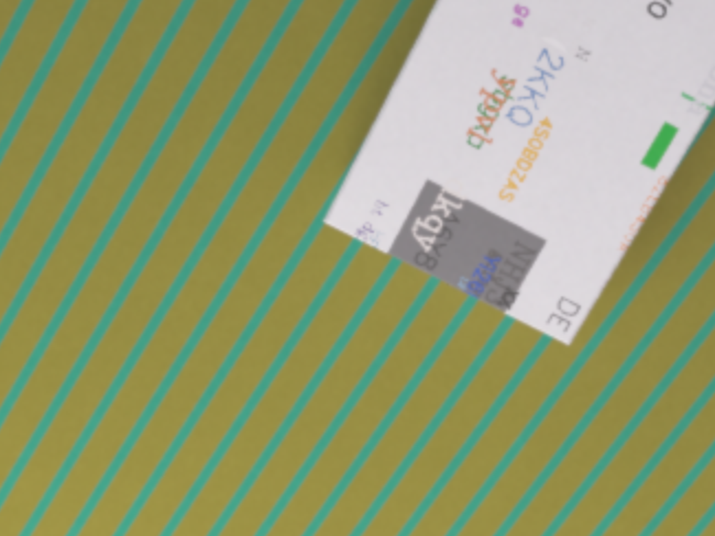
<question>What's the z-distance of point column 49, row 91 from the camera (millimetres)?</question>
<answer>418 mm</answer>
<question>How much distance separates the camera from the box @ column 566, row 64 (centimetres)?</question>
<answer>36.0 cm</answer>
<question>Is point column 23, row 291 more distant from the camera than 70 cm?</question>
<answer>No</answer>
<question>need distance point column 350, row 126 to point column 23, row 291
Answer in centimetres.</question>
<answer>10.6 cm</answer>
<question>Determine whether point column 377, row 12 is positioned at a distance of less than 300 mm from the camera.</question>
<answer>No</answer>
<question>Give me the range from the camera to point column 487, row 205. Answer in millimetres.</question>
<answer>377 mm</answer>
